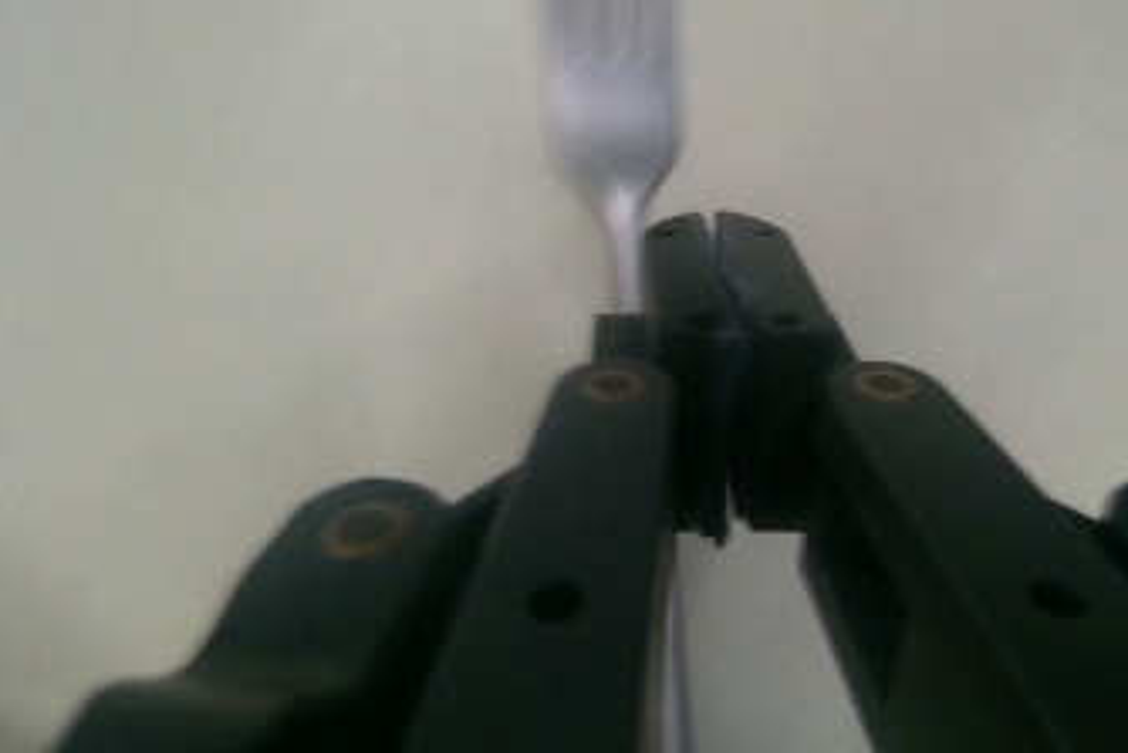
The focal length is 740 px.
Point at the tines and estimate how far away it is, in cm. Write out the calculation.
Location: (612, 96)
Edges: (548, 126), (680, 126)
Span in pixels = 680 - 548 = 132 px
Physical span ≈ 2.4 cm
Distance from the camera = focal length · physical span / span in pixels = 740 · 2.4 / 132 = 13.5 cm
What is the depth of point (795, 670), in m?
0.14
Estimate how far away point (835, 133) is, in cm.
14.1
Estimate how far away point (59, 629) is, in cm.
11.5
